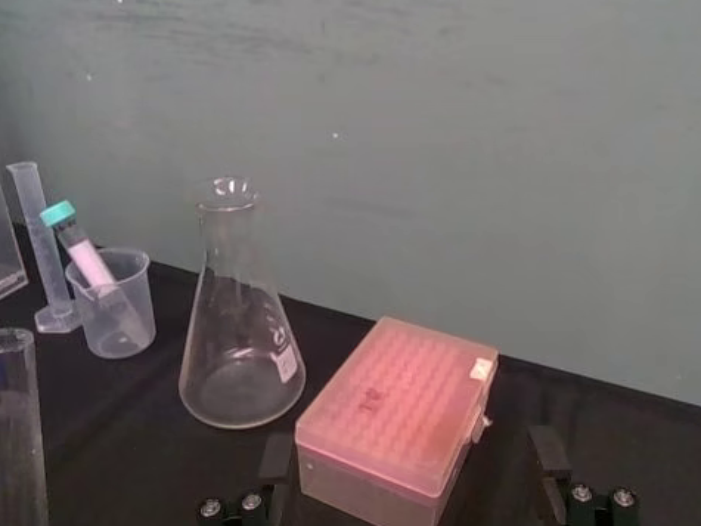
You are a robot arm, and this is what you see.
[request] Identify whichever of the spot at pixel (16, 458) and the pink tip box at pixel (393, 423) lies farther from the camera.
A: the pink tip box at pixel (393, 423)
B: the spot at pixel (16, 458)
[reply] A
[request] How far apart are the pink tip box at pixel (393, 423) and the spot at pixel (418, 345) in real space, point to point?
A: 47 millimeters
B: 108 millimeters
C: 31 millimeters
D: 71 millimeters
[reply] D
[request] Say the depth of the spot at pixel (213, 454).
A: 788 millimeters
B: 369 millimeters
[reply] B
